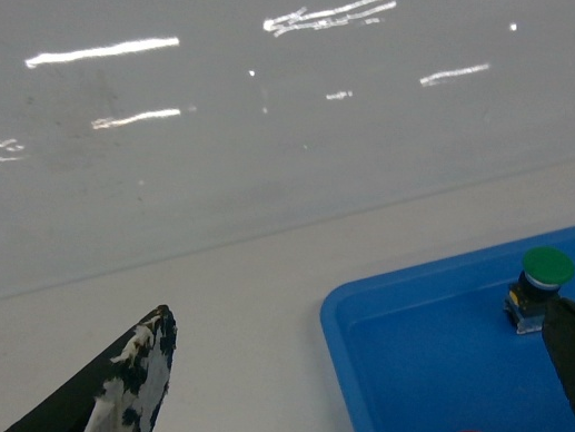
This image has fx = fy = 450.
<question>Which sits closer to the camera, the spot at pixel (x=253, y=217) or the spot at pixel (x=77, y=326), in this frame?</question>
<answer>The spot at pixel (x=77, y=326) is the nearer one.</answer>
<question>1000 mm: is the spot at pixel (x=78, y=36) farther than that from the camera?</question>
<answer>no</answer>
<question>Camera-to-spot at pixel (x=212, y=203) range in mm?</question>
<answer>The spot at pixel (x=212, y=203) sits about 523 mm away.</answer>
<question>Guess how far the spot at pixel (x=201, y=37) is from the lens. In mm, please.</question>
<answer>455 mm or so.</answer>
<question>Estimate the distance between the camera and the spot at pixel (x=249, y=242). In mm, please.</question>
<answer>It's roughly 520 mm from the lens.</answer>
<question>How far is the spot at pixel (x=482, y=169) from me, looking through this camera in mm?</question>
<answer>565 mm or so.</answer>
